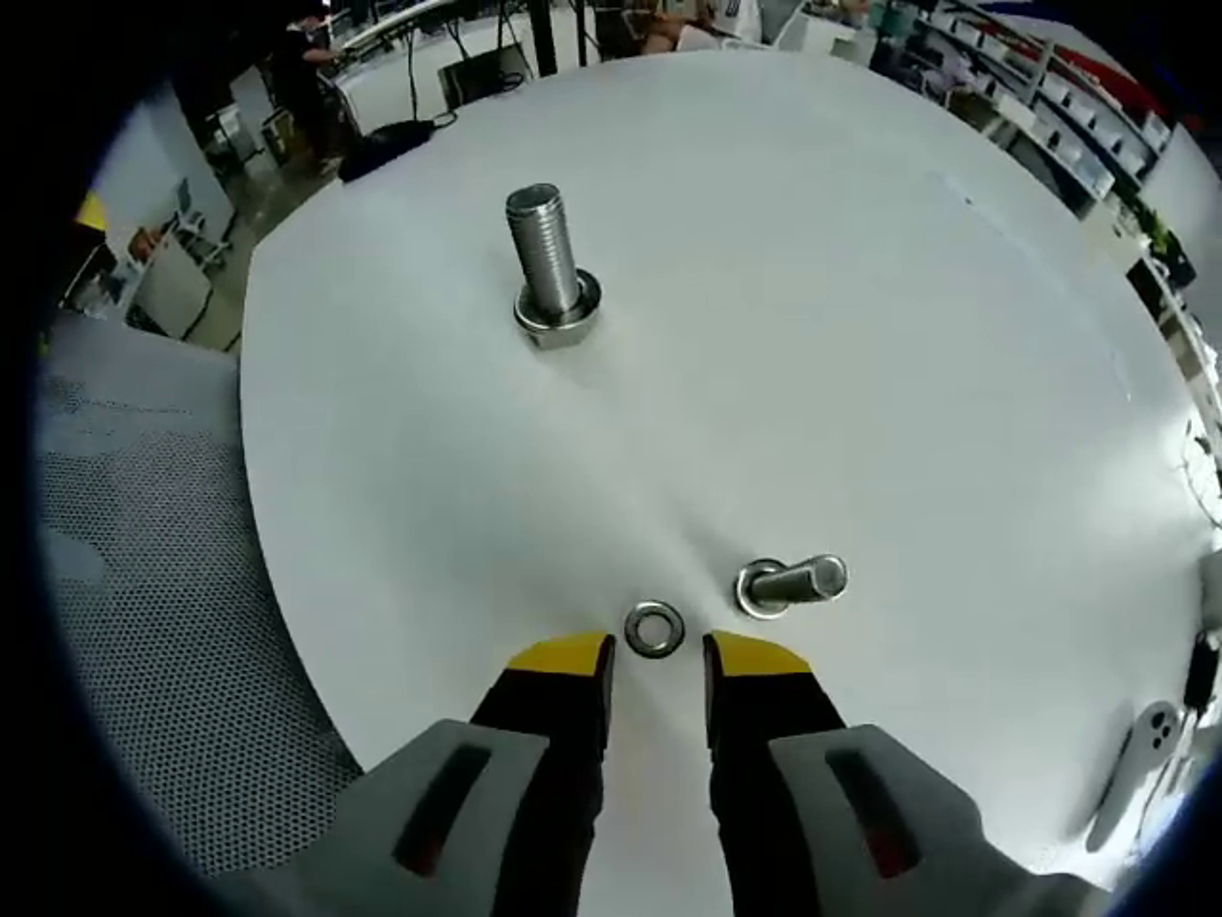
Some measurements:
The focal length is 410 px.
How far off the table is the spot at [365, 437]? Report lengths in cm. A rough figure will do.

Approximately 0 cm

